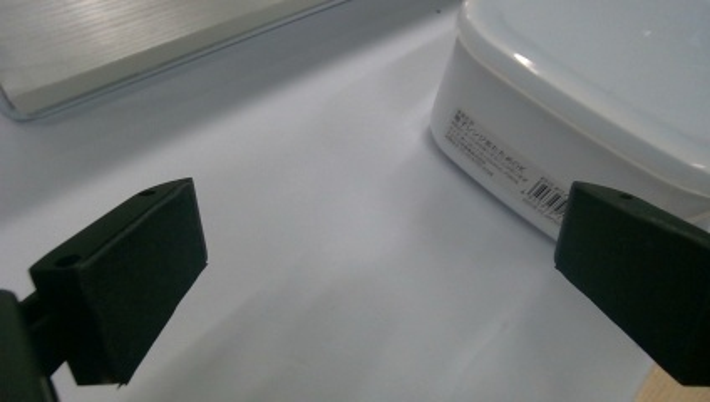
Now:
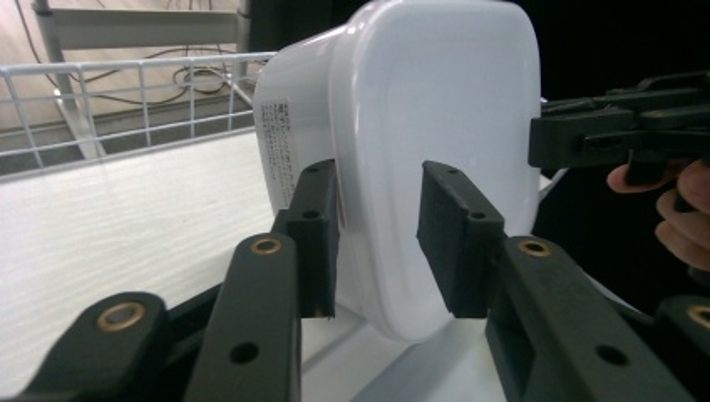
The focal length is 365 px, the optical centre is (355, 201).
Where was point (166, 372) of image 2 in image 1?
on the gripper
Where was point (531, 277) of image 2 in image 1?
on the gripper
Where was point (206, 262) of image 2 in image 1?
out of view
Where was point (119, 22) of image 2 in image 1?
out of view
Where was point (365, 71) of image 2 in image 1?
moved
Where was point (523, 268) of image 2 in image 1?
on the gripper
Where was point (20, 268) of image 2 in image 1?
out of view
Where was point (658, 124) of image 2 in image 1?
out of view
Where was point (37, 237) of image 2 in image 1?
out of view
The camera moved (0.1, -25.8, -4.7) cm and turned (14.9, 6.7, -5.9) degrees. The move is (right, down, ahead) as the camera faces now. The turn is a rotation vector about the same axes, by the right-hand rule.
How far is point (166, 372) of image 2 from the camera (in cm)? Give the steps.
Same point in image 1: it moves with the camera, so can't triangulate
Estimated depth ~ 5.7 cm
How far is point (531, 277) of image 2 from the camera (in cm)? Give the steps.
Same point in image 1: it moves with the camera, so can't triangulate
Estimated depth ~ 6.5 cm
